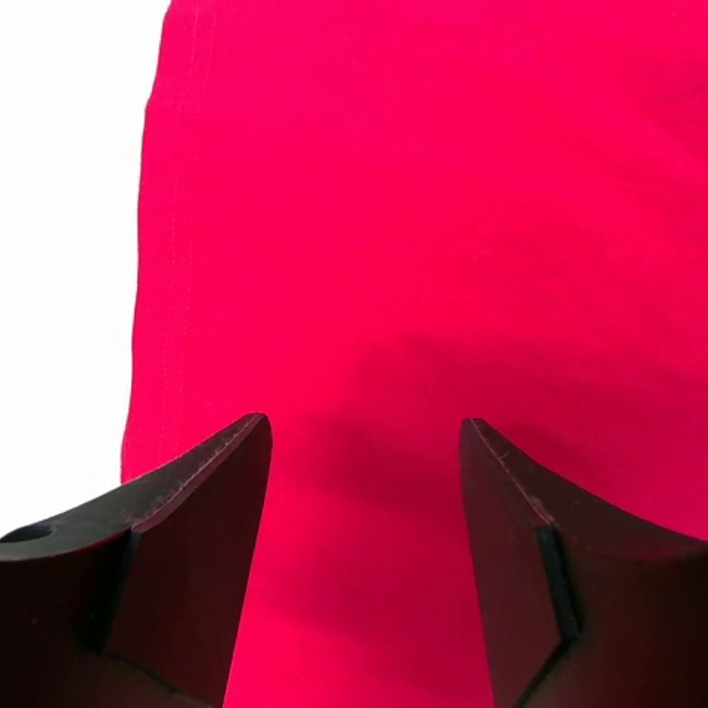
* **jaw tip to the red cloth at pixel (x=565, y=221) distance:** 10 centimetres
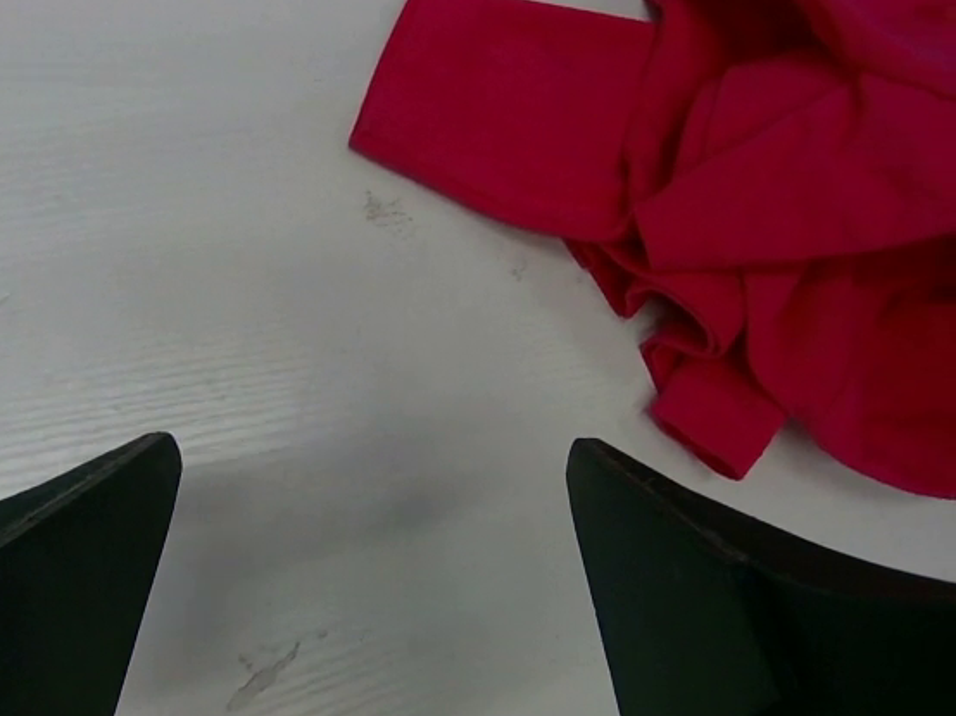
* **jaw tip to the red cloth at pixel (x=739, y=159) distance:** 18 centimetres
